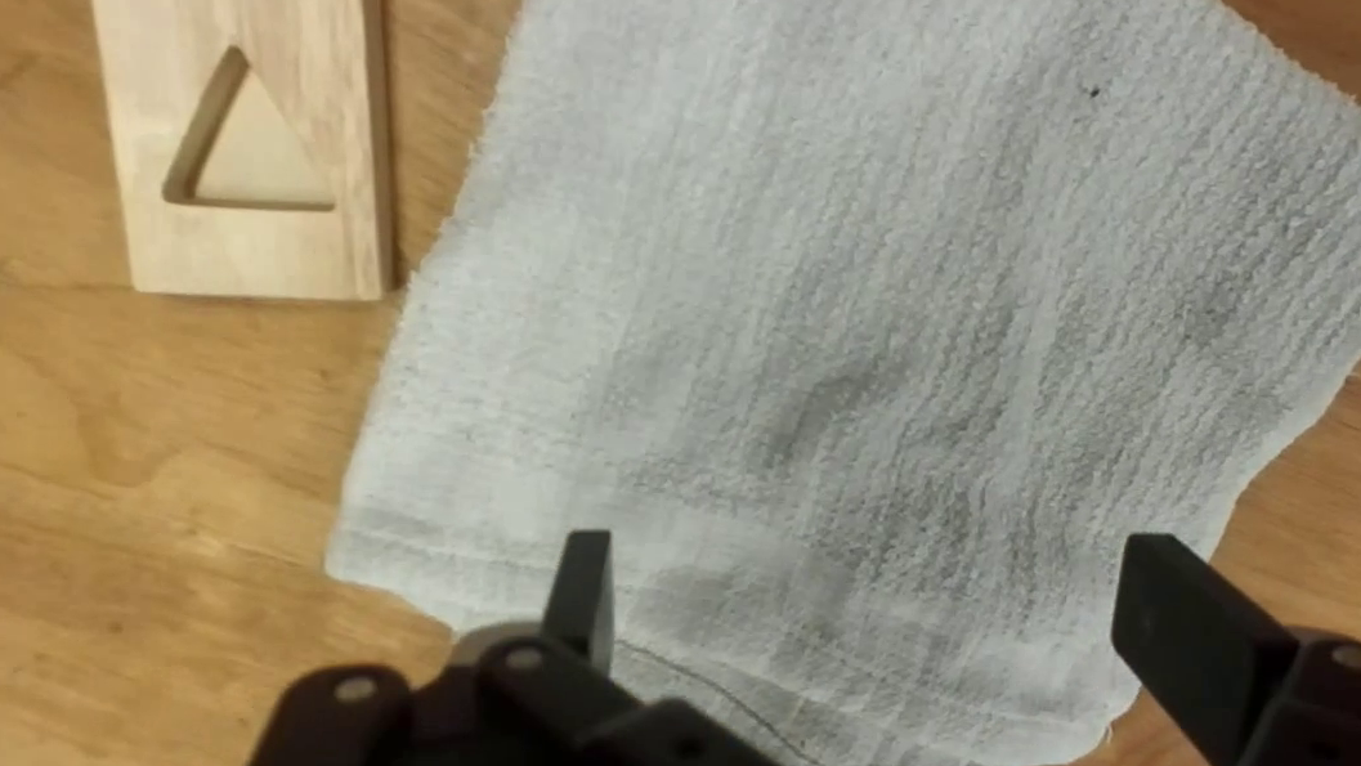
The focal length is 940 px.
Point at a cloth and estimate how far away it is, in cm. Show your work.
Location: (841, 301)
Opposite edges: (474, 156), (1253, 478)
Span in the image = sqrt((1253 - 474)**2 + (478 - 156)**2) = 843 px
True span ~ 19.8 cm
Distance = focal length * true span / span in the image = 940 * 19.8 / 843 = 22.1 cm
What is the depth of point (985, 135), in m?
0.20
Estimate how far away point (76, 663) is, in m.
0.26
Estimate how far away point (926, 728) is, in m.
0.25
